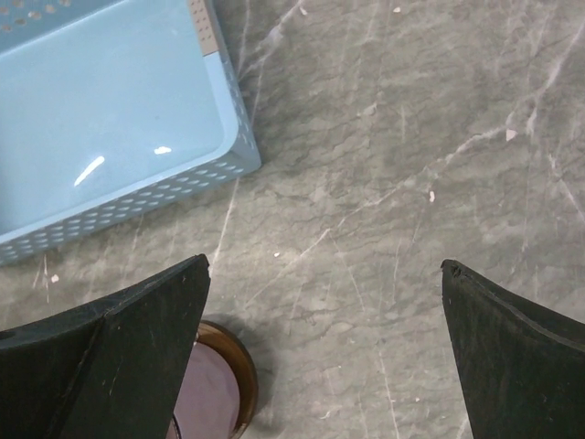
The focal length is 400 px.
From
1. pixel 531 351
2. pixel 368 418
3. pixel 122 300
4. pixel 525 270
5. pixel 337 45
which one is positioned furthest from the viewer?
pixel 337 45

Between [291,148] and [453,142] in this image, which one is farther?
[291,148]

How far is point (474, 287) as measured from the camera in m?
0.106

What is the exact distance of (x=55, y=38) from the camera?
387 mm

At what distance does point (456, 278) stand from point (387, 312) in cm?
18.1

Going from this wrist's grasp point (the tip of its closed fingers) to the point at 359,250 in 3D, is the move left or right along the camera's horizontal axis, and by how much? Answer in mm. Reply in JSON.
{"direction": "right", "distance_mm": 41}

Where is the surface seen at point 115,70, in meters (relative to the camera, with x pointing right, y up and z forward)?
(-0.155, 0.132, 0.368)

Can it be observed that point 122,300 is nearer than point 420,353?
Yes

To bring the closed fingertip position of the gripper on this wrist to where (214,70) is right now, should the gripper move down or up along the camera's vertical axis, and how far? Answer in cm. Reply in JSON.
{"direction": "up", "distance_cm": 11.0}

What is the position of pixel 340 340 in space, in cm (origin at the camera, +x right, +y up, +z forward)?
(3.7, -9.3, 30.3)

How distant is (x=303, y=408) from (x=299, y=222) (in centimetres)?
14.4

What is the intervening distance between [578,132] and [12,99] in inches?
19.12

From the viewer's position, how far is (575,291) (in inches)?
10.33

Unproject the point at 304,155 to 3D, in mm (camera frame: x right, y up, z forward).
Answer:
(11, 51, 320)

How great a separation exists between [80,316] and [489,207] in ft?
0.891

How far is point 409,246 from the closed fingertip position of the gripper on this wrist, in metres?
0.165

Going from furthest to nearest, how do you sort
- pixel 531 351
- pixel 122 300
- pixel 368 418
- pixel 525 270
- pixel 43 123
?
pixel 43 123 > pixel 368 418 > pixel 525 270 > pixel 122 300 > pixel 531 351

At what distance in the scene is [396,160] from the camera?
30.2 cm

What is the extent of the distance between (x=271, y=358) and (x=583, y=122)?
11.69 inches

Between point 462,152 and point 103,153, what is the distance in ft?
0.990

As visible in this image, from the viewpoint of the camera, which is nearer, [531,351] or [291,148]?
[531,351]

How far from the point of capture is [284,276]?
318 millimetres

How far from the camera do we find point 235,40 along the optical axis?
1.126ft

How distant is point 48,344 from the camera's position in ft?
0.246

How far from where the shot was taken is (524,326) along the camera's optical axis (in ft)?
0.258

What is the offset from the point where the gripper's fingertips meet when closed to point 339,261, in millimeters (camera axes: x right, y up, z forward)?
(26, -14, 158)

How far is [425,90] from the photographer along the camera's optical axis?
0.299m
